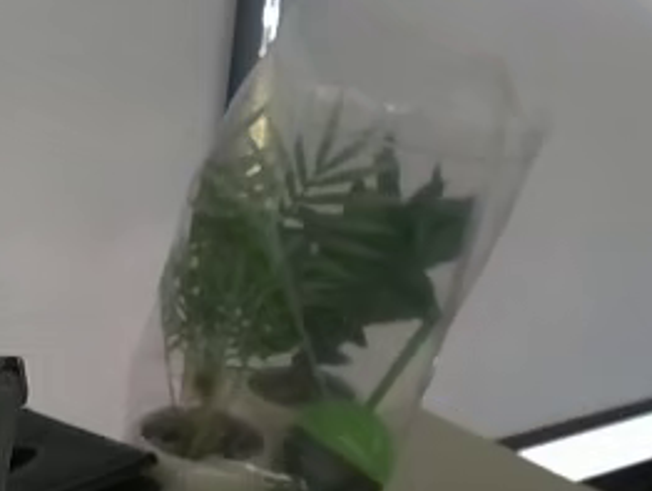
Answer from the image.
How far into the scene is the spot at pixel (185, 457), counting from the camera? Tell me briefly.
Somewhere near 580 millimetres.
does the spot at pixel (304, 330) exceed 270 millimetres in distance from the camera
Answer yes or no.
yes
I'd like the distance from the camera to the spot at pixel (466, 282). Tell me briefly.
It's roughly 617 millimetres from the lens.
camera to the spot at pixel (372, 153) distance pls
Tell me briefly.
About 560 millimetres from the camera.
